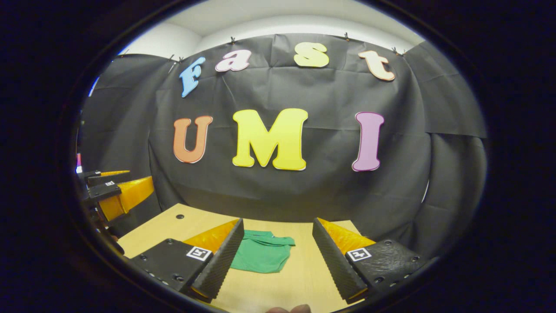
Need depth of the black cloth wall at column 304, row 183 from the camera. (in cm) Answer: Estimated at 61.2 cm.
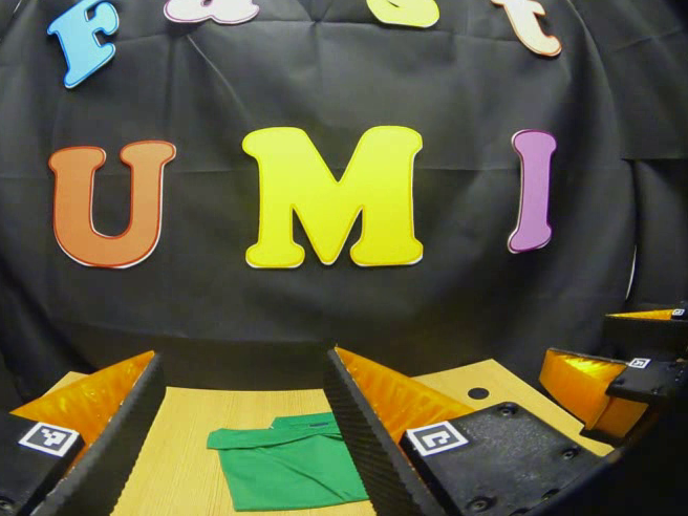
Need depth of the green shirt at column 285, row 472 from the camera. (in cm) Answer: Estimated at 46.7 cm.
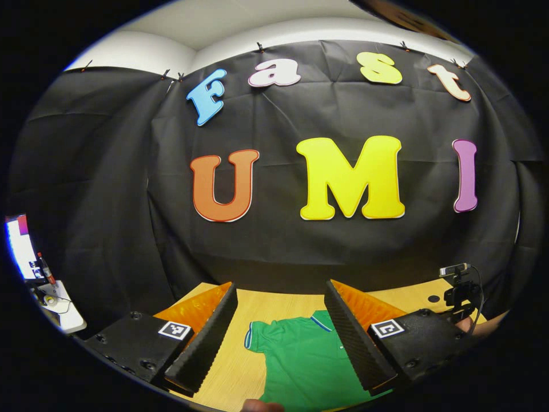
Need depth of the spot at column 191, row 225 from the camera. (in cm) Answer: Estimated at 71.4 cm.
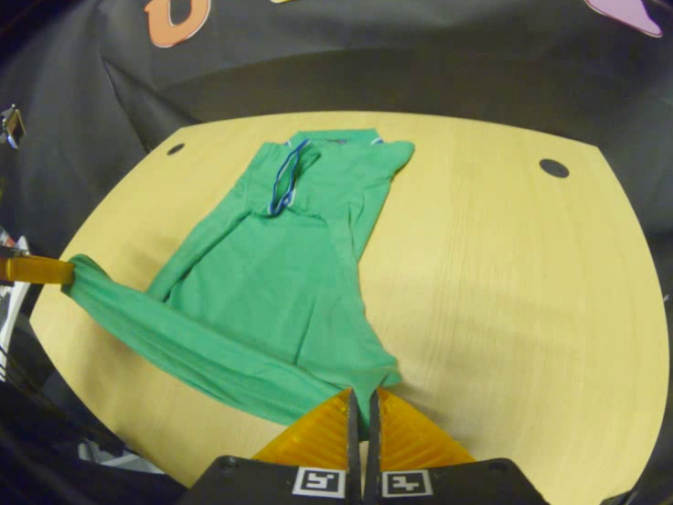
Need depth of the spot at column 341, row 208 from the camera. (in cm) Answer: Estimated at 36.6 cm.
